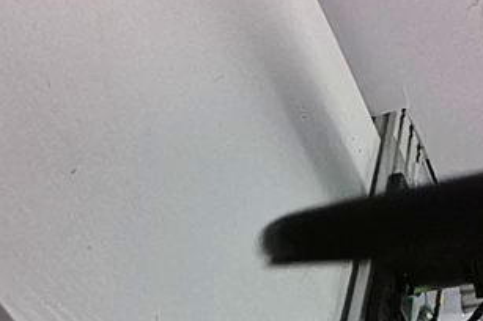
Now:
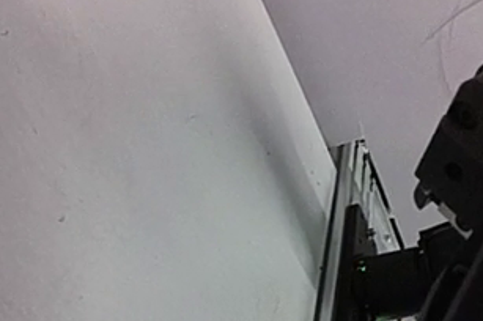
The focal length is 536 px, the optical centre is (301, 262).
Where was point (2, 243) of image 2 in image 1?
[8, 191]
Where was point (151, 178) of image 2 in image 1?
[172, 135]
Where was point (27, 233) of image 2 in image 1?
[35, 183]
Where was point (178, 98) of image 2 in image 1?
[205, 58]
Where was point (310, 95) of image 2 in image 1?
[354, 63]
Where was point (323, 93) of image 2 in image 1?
[367, 61]
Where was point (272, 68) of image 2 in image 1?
[312, 34]
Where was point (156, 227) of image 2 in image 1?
[176, 183]
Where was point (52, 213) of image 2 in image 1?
[63, 164]
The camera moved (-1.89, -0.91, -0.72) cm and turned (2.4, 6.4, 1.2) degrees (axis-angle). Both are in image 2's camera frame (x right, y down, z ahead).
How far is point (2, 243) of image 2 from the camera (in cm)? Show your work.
Match in image 1: (8, 191)
Lens distortion: too large to triangulate
Depth ≈ 16.3 cm
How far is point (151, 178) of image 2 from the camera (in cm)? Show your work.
Match in image 1: (172, 135)
Lens distortion: too large to triangulate
Depth ≈ 25.6 cm
